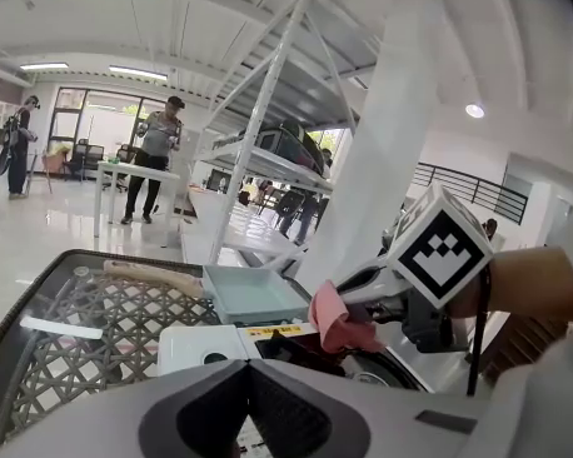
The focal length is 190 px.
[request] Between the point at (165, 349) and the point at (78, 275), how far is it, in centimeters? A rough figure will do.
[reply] 29
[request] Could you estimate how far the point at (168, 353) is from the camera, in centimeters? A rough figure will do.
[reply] 11
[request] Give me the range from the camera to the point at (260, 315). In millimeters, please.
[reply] 308
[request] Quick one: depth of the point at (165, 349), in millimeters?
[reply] 116
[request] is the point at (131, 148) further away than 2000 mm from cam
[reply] yes
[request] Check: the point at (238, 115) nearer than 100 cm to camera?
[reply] no
